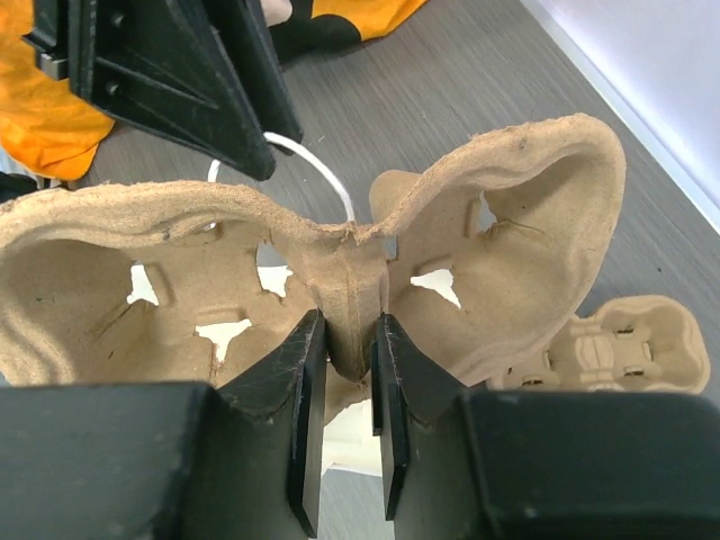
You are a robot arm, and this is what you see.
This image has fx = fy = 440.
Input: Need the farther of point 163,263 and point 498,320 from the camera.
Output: Point 498,320.
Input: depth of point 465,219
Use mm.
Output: Around 167 mm.
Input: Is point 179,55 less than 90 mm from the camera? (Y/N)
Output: N.
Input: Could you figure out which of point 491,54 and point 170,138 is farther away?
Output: Point 491,54.
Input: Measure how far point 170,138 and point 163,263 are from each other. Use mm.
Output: Around 73 mm.
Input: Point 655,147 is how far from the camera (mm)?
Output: Around 574 mm.
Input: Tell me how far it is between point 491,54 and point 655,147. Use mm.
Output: Around 258 mm.
